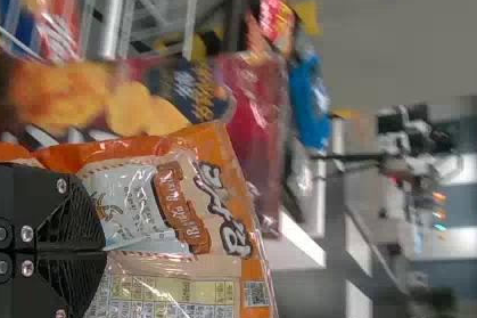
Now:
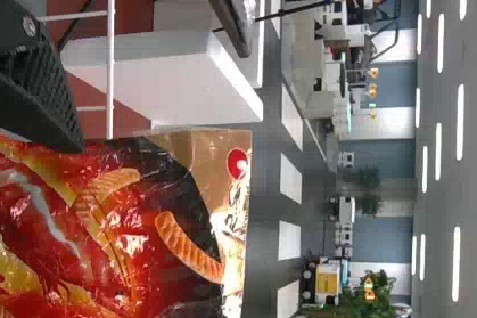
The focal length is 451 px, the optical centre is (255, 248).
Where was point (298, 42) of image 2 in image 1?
[362, 178]
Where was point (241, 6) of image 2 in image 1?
[297, 186]
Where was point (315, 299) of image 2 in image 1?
out of view
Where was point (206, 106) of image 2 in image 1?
[269, 256]
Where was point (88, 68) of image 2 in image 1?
hidden
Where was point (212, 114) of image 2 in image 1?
[275, 261]
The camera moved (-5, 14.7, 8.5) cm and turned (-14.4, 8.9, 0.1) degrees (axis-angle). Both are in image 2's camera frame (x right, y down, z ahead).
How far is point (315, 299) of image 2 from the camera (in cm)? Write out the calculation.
Match in image 1: out of view, so can't triangulate
Depth ≈ 704.2 cm
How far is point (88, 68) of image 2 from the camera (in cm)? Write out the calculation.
Match in image 1: hidden, so can't triangulate
Depth ≈ 173.2 cm
